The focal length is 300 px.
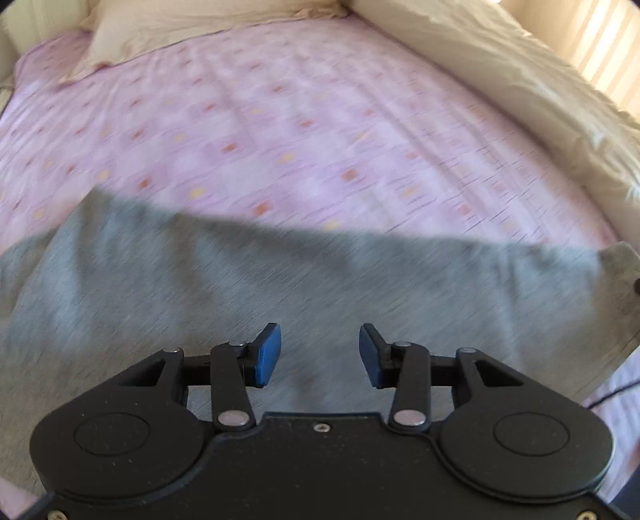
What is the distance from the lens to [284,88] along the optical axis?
1.044 feet

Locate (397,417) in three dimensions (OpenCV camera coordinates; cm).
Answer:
(1.7, 3.5, 6.1)

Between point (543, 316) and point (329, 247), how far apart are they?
19.9 centimetres

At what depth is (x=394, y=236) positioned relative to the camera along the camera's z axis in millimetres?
218

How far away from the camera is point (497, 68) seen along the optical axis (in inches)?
14.43

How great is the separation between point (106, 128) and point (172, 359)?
327mm

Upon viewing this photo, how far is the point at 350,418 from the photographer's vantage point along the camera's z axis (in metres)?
0.063

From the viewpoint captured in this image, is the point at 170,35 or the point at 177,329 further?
the point at 170,35

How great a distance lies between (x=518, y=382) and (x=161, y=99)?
409mm

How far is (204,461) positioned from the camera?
1.85 inches

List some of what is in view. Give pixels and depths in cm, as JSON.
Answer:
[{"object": "cream pillow", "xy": [192, 28], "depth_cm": 40.6}, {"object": "pink patterned bed sheet", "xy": [303, 132], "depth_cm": 27.8}]

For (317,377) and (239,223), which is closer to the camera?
(317,377)

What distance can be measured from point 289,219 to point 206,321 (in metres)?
0.098

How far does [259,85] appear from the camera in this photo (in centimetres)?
31.7

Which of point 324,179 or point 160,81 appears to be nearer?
point 324,179

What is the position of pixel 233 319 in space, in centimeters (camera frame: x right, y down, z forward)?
(-5.4, 3.4, 17.5)

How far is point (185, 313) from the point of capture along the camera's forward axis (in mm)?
171

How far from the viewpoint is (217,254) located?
0.189 m
